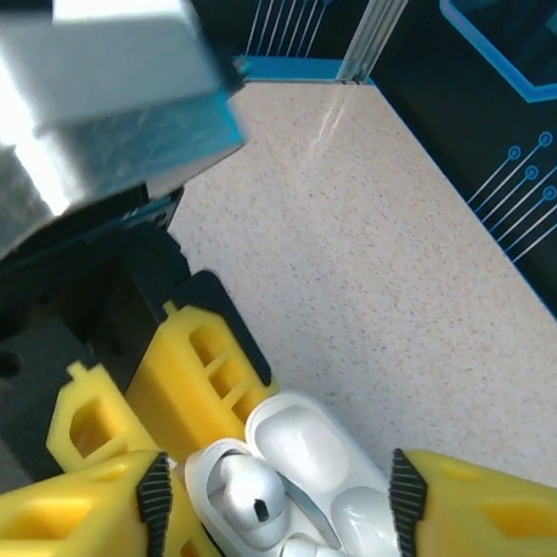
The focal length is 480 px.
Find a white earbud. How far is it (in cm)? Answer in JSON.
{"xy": [256, 505], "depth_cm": 11.2}
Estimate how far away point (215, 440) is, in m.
0.12
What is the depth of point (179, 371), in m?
0.13
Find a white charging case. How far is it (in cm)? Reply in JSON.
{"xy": [291, 432], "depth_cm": 12.3}
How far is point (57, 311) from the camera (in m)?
0.12
